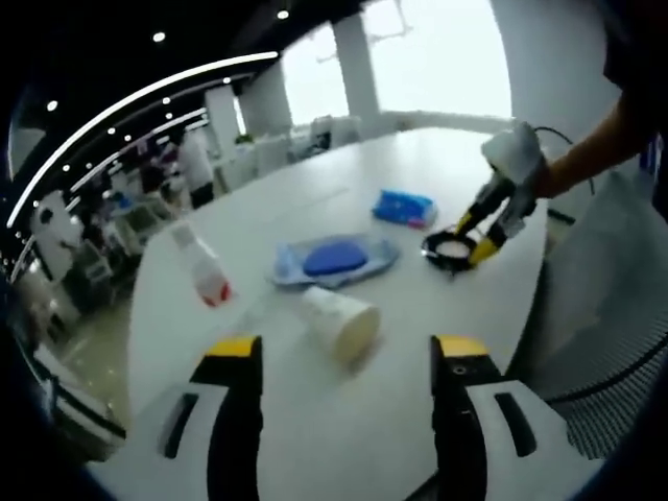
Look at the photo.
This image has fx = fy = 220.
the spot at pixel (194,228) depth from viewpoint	68.6 centimetres
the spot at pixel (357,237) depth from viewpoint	41.7 centimetres
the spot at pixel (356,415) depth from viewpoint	17.5 centimetres
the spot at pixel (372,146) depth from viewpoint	124.4 centimetres
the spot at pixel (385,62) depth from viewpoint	205.3 centimetres
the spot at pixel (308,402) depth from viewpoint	19.4 centimetres
